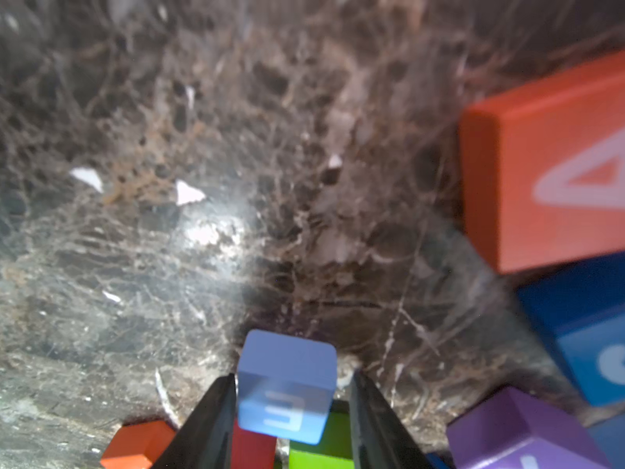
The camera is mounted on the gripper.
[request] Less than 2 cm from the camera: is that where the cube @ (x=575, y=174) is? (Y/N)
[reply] N.
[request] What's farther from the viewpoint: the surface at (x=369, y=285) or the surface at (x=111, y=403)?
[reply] It's the surface at (x=111, y=403).
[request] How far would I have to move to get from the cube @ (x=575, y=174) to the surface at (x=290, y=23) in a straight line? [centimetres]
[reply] 5.7 cm or so.
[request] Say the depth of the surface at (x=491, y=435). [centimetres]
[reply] Close to 8.9 cm.
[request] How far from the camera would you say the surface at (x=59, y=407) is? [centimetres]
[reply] Around 12.4 cm.
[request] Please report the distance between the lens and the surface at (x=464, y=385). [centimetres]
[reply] 9.4 cm from the camera.
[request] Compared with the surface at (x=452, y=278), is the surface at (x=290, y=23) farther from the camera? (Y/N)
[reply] N.
